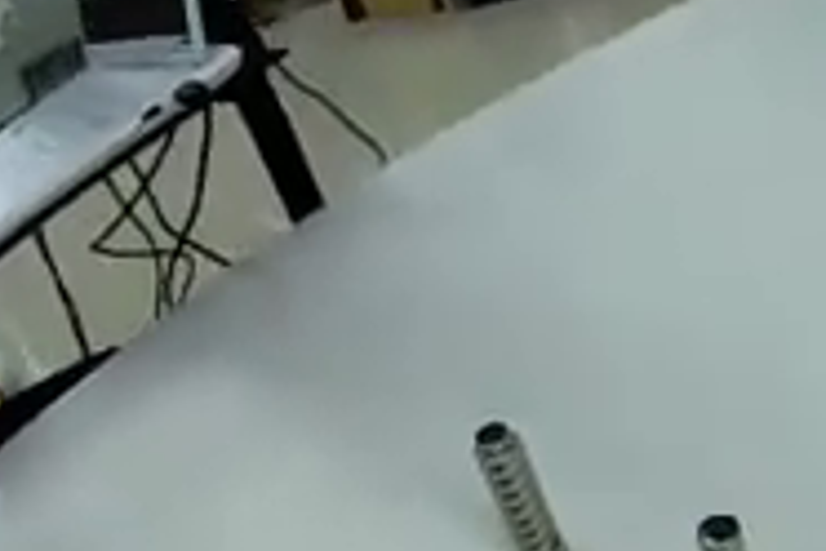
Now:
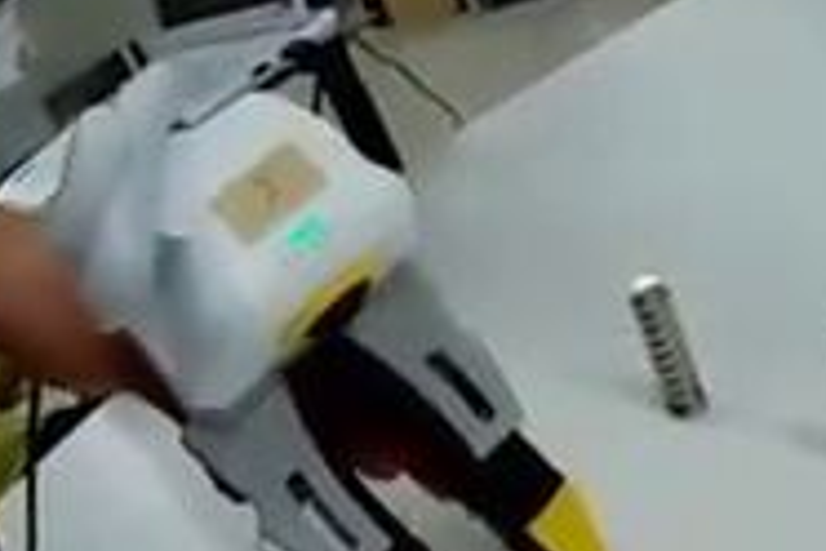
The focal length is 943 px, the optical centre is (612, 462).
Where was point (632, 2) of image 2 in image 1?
[608, 13]
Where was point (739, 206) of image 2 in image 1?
[642, 301]
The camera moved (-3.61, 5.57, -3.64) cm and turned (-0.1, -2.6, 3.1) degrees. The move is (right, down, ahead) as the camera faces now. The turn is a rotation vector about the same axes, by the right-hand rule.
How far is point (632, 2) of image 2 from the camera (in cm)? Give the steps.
Same point in image 1: (608, 13)
Lens distortion: too large to triangulate
Depth by eye ≈ 382.9 cm
